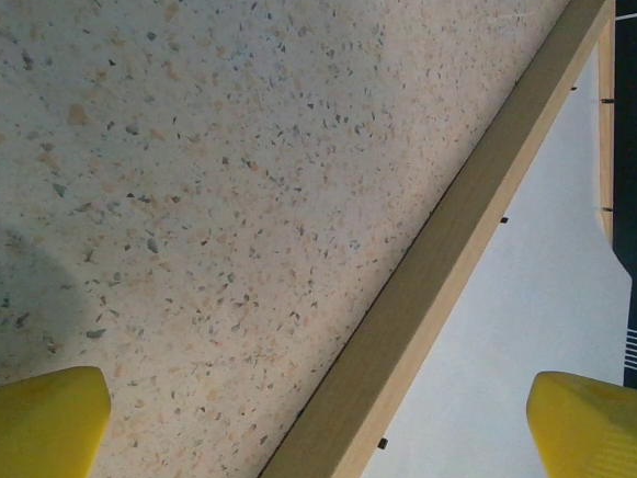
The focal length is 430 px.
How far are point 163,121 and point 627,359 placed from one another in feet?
2.871

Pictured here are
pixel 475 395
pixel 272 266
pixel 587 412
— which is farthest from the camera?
pixel 475 395

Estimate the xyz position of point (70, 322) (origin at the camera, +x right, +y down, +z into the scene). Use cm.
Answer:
(-5.9, 2.0, 10.1)

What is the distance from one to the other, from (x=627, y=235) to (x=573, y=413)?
593mm

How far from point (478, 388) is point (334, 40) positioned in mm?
245

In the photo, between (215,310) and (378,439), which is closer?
(215,310)

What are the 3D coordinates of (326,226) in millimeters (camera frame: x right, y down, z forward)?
(3, -5, 162)

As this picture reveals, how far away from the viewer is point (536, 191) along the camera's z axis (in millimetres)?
318

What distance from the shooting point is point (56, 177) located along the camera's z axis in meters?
0.093

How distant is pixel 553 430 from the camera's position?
8.6cm

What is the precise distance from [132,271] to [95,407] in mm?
34

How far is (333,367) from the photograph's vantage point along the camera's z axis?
6.98 inches

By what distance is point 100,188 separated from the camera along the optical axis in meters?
0.101

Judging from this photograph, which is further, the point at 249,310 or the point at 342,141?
the point at 342,141

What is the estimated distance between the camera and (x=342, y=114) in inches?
6.25

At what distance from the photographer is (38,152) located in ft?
0.296

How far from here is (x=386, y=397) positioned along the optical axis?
16.5 cm

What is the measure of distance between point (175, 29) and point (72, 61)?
0.028 metres

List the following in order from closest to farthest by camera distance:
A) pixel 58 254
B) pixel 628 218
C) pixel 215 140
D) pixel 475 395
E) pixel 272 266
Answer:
pixel 58 254
pixel 215 140
pixel 272 266
pixel 475 395
pixel 628 218

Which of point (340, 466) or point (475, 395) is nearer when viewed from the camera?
point (340, 466)

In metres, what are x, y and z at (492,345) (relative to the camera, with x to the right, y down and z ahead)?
(0.122, 0.075, 0.299)

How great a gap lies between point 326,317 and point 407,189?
72 millimetres

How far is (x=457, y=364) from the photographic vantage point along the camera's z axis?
0.267 m
